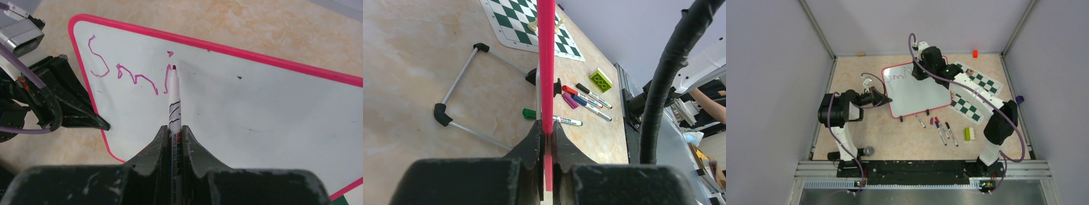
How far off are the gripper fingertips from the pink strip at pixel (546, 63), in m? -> roughly 0.078 metres
